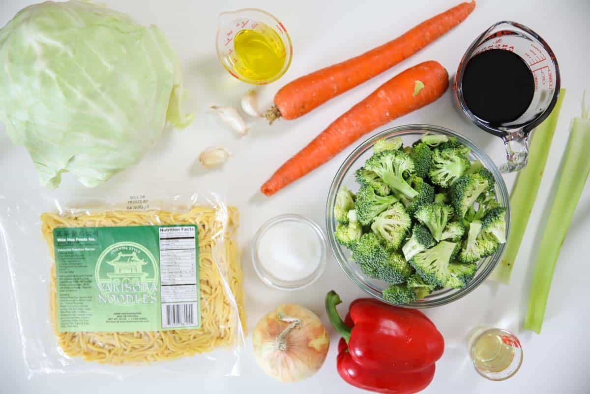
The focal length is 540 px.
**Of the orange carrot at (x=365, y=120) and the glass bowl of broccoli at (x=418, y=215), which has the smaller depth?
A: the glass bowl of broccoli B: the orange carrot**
A: the glass bowl of broccoli

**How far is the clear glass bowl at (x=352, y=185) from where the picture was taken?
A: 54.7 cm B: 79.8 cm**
A: 54.7 cm

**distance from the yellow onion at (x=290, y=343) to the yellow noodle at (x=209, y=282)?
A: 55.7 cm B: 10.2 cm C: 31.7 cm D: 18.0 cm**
B: 10.2 cm

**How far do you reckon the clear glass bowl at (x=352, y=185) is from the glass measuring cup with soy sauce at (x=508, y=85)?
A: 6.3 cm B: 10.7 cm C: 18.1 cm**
C: 18.1 cm

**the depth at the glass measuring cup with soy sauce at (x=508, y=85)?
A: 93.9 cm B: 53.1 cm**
B: 53.1 cm

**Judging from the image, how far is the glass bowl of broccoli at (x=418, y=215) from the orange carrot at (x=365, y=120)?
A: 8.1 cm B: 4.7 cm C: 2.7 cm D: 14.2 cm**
D: 14.2 cm

